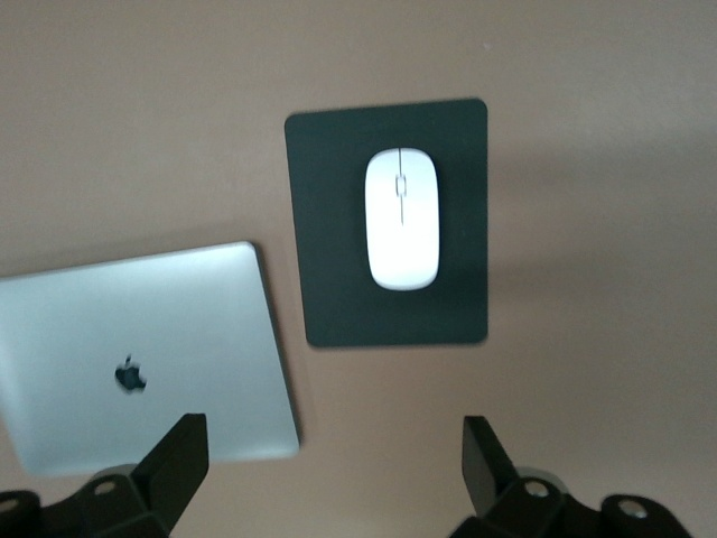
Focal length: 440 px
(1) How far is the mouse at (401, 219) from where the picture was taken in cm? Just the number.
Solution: 34.8
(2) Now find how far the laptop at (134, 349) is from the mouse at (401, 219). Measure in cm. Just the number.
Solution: 27.9
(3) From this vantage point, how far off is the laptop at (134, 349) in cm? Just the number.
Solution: 40.9
